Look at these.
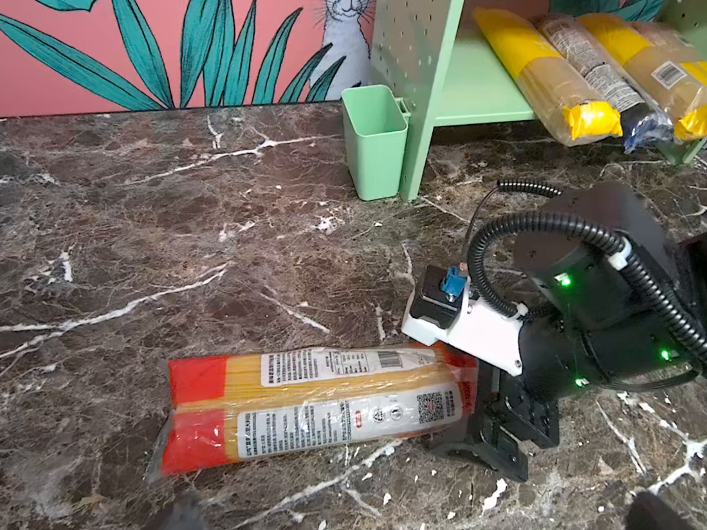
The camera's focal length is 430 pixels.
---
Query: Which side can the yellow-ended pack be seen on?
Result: Right.
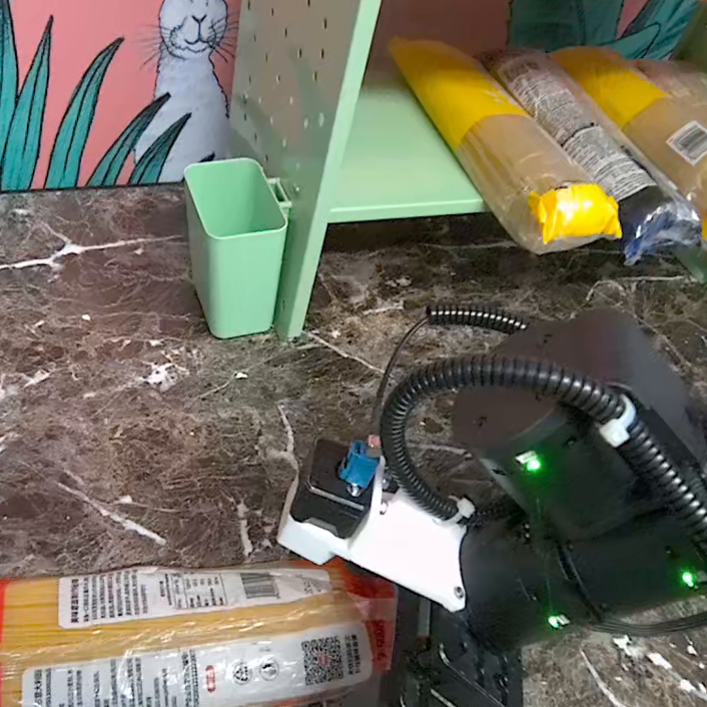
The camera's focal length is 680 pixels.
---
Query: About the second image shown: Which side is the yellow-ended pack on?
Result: Right.
